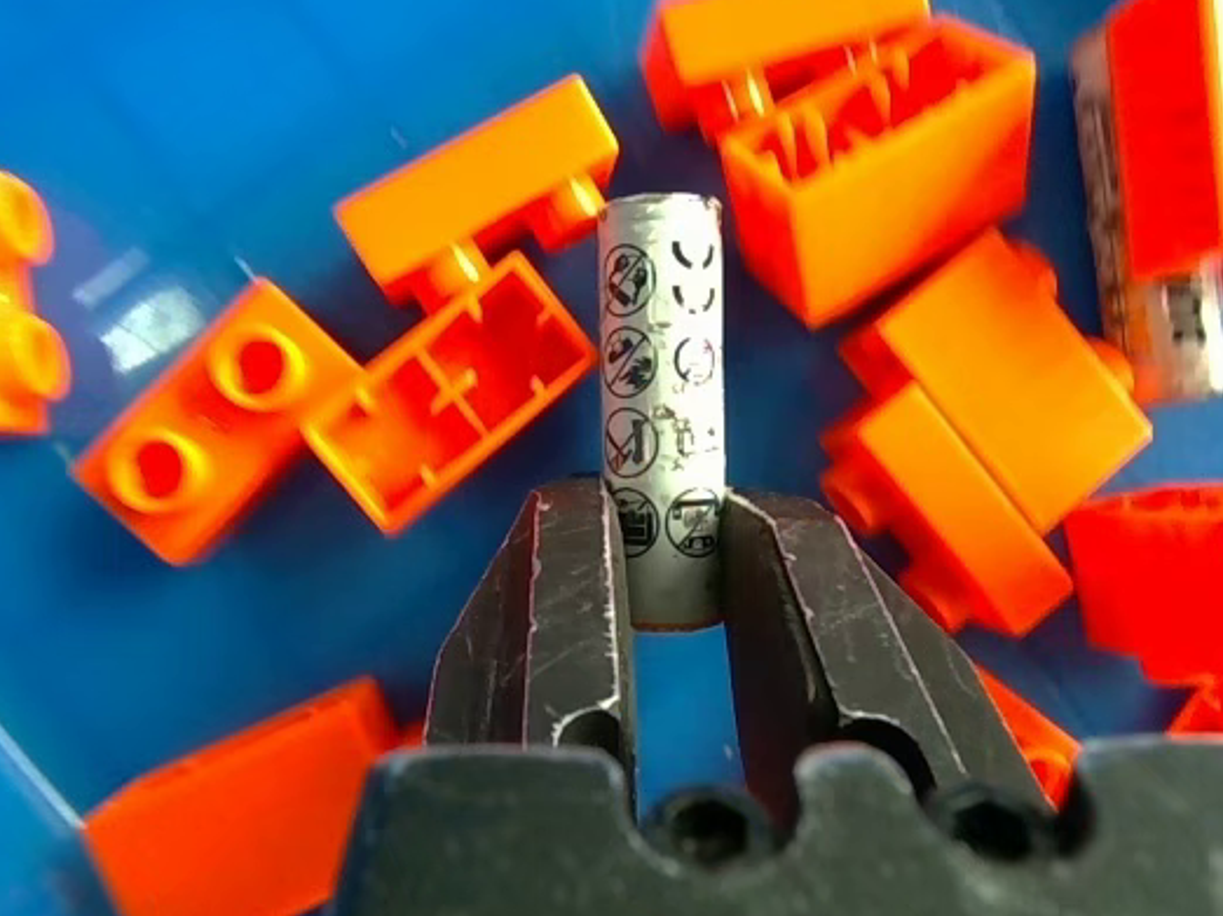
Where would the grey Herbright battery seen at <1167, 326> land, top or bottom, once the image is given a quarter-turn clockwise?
bottom

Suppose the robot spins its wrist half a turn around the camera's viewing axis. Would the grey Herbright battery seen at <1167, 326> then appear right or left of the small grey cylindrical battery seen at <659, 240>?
left

